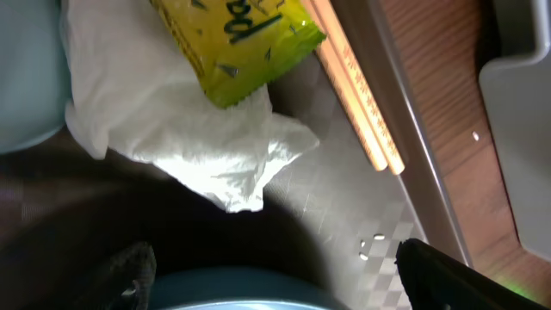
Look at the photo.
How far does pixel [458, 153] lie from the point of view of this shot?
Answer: around 17.1 centimeters
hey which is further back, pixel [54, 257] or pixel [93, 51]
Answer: pixel [54, 257]
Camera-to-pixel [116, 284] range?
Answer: around 7.2 centimeters
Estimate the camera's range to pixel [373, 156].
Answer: around 14.4 centimeters
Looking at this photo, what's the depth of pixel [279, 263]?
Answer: around 15.7 centimeters
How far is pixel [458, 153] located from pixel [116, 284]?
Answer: around 18.6 centimeters
